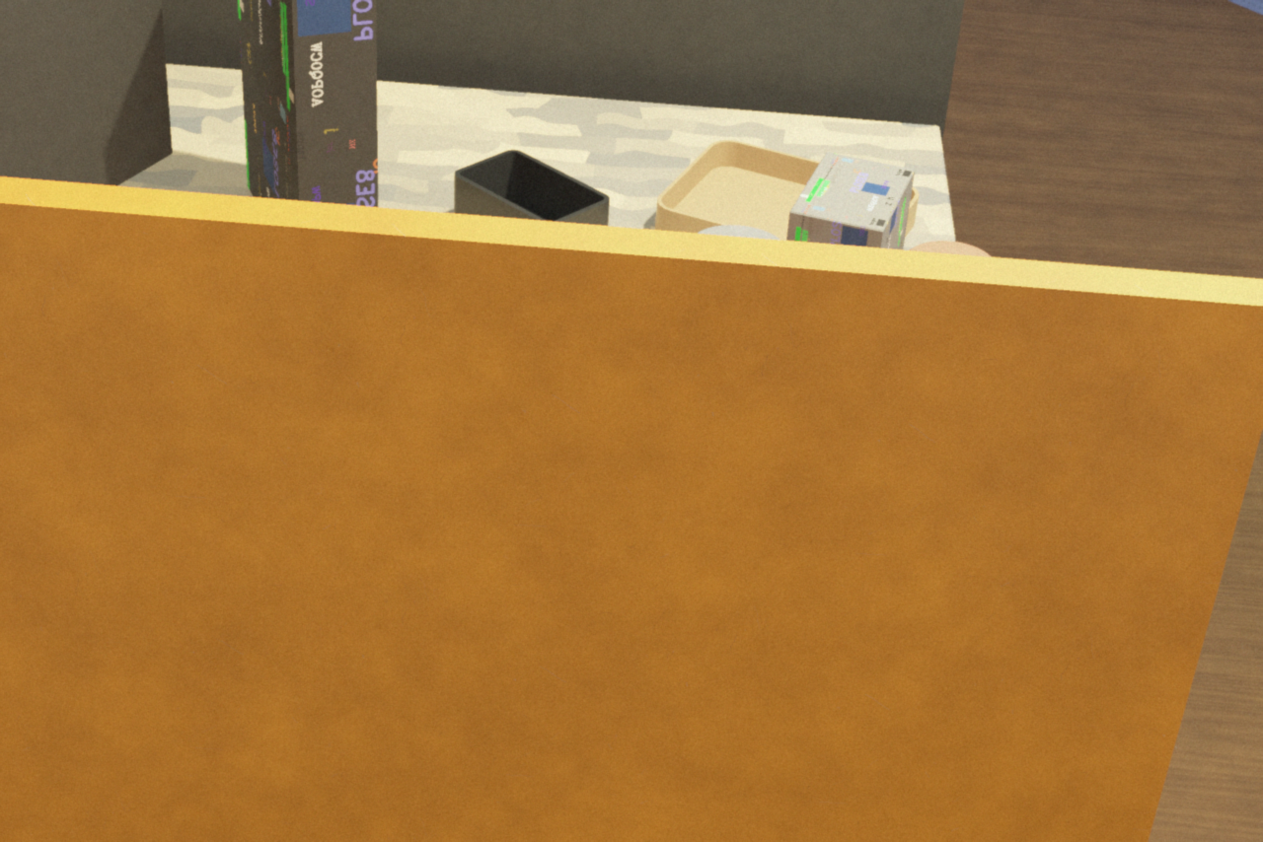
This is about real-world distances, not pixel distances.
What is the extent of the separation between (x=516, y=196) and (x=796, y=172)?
0.23 meters

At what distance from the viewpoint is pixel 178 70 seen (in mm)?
1805

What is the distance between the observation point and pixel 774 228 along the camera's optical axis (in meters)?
1.62

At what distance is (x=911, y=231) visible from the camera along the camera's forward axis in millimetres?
1637

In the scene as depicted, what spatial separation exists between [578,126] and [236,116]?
0.29 m

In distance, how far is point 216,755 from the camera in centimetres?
90.4

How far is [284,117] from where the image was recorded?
1.45m

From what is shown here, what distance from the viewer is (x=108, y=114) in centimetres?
142.0

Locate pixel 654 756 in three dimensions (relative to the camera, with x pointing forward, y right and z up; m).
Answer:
(0.888, 0.010, -0.145)

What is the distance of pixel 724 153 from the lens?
5.573 feet

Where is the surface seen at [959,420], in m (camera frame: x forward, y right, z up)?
(0.783, 0.125, 0.000)

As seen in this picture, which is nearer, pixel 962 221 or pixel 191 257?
pixel 191 257

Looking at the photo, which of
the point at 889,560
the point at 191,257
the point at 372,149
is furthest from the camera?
the point at 372,149

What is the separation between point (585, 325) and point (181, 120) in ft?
3.42

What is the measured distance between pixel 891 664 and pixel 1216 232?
9.686 feet

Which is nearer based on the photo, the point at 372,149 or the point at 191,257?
the point at 191,257

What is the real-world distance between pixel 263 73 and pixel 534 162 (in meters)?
0.22

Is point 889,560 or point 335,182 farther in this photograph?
point 335,182

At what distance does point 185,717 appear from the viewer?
893mm

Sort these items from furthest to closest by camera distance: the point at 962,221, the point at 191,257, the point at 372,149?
the point at 962,221 > the point at 372,149 > the point at 191,257

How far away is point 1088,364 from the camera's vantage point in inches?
30.13

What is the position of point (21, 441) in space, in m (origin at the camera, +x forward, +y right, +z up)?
(0.816, -0.242, -0.008)

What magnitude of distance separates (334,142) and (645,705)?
26.48 inches
